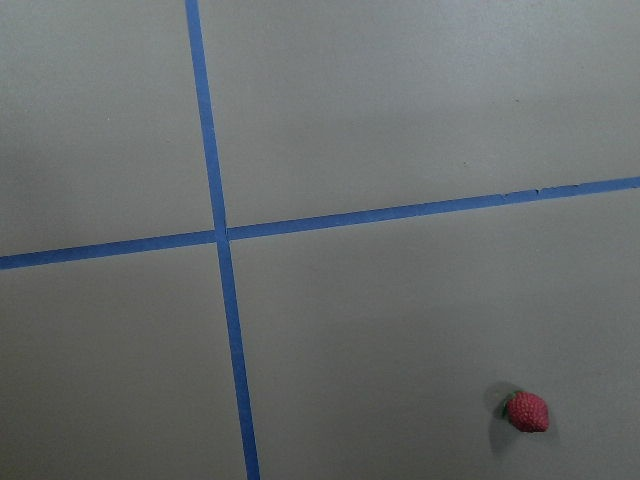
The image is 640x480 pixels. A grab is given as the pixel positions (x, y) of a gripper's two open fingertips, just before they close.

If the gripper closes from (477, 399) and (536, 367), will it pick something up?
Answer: No

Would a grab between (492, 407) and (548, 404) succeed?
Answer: Yes

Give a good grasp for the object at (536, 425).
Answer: [[504, 435], [536, 380]]

